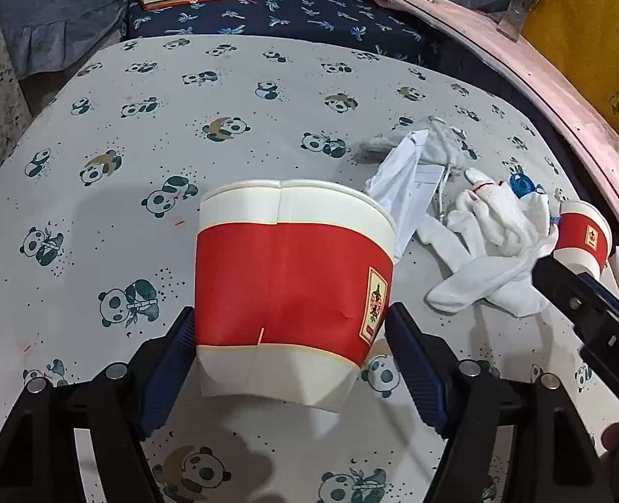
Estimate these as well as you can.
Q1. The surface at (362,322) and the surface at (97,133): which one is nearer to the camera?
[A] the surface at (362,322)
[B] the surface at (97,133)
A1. [A] the surface at (362,322)

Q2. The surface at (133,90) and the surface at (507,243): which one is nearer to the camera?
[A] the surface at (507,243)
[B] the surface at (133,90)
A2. [A] the surface at (507,243)

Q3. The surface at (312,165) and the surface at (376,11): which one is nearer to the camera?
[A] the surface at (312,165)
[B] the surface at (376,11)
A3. [A] the surface at (312,165)

